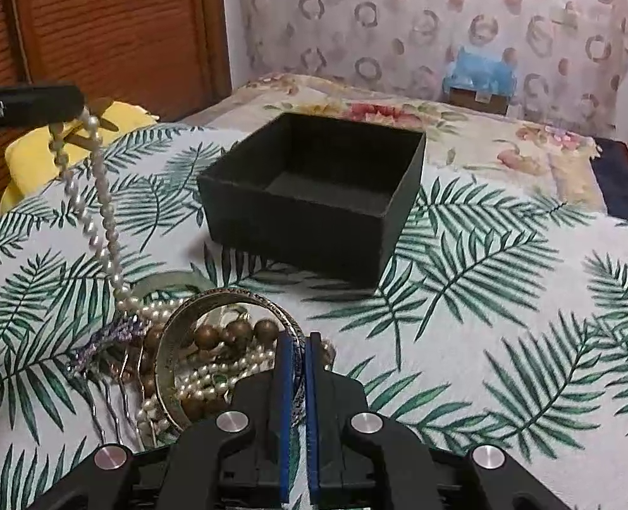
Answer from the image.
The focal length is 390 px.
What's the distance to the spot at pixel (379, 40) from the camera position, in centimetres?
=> 186.8 centimetres
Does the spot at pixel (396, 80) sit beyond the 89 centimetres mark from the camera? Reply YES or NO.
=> YES
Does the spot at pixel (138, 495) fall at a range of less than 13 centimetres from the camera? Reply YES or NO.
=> YES
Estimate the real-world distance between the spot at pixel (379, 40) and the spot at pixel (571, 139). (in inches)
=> 47.2 inches
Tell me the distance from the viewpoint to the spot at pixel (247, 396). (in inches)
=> 3.6 inches
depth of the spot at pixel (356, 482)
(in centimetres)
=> 6.7 centimetres
